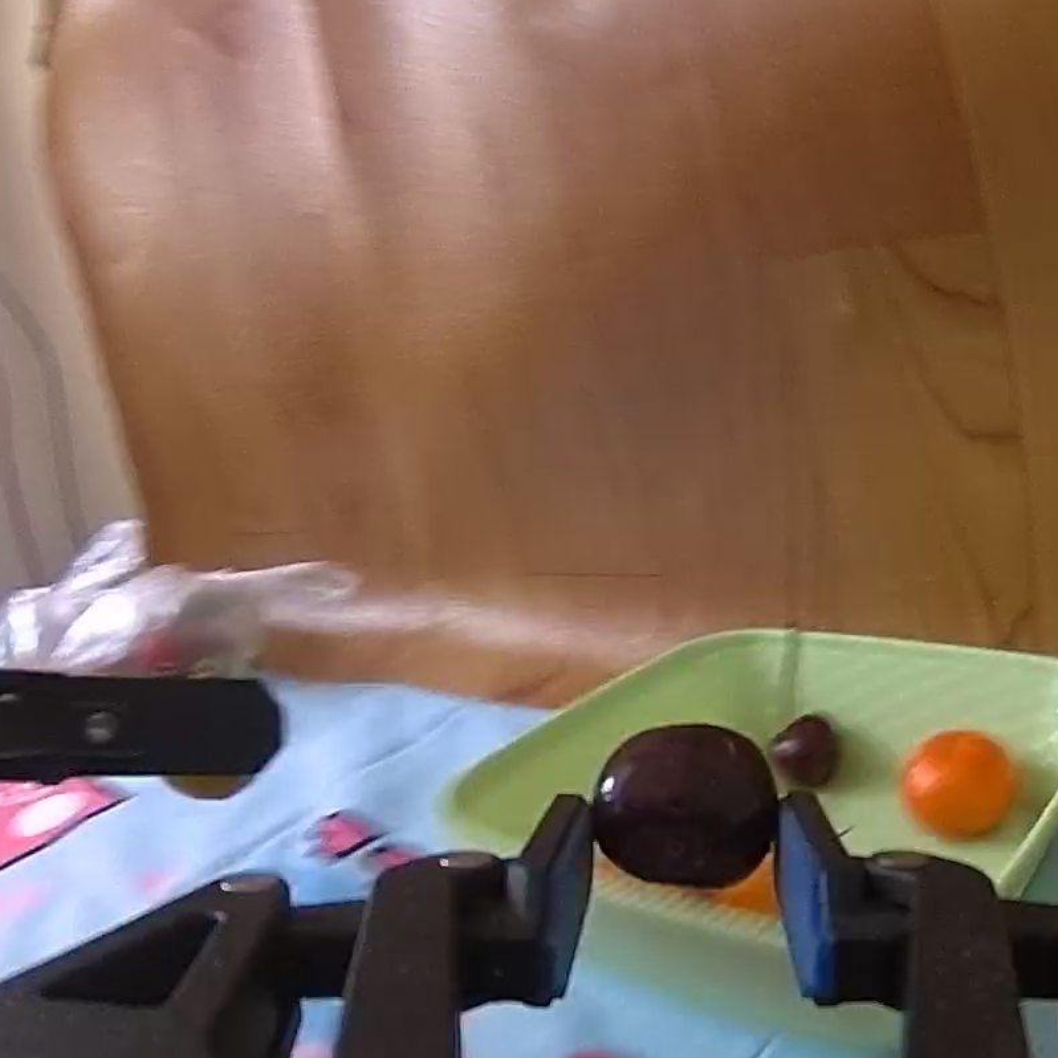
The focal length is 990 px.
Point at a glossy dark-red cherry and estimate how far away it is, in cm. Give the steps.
Location: (687, 804)
Endpoints: (685, 724), (685, 887)
Span in the image = 887 - 724 = 163 px
Physical span ≈ 2.4 cm
Distance from the camera = focal length · physical span / span in the image = 990 · 2.4 / 163 = 14.6 cm
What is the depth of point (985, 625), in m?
0.415
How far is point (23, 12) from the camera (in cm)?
61.1
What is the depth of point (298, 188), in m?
0.512
